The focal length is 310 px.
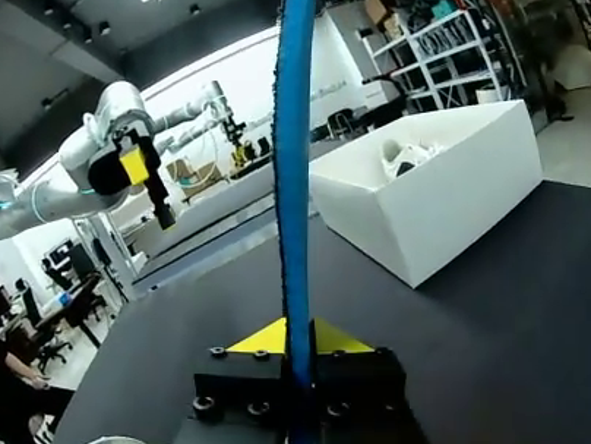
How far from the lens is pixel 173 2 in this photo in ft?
10.539

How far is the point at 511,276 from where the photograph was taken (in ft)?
0.921

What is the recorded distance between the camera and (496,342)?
224mm

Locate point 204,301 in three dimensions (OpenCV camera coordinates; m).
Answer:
(-0.200, 0.174, 0.637)

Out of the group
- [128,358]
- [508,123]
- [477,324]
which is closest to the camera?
[477,324]

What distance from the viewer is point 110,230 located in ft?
6.127

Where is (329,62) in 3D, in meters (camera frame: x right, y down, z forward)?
(0.552, -2.579, 4.483)

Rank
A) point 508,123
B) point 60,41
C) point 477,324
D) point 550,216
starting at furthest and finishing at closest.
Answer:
point 60,41, point 508,123, point 550,216, point 477,324

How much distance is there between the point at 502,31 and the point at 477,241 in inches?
122.52

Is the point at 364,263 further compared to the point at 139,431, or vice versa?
the point at 364,263

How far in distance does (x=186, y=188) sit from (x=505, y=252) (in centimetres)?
442.1

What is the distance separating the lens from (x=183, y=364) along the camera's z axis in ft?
1.446

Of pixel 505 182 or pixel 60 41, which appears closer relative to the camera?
pixel 505 182

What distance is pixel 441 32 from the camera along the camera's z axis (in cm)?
271.5

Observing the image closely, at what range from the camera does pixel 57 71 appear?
304.9cm

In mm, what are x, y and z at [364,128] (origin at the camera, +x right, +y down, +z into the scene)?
(836, -1123, 3512)

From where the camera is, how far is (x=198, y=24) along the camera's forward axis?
12.895 ft

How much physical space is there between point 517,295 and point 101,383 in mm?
713

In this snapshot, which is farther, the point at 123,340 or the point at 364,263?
the point at 123,340

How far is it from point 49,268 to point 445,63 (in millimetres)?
6167

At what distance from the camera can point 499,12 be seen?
6.614ft

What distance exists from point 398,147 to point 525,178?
0.296 m

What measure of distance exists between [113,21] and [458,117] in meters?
4.263
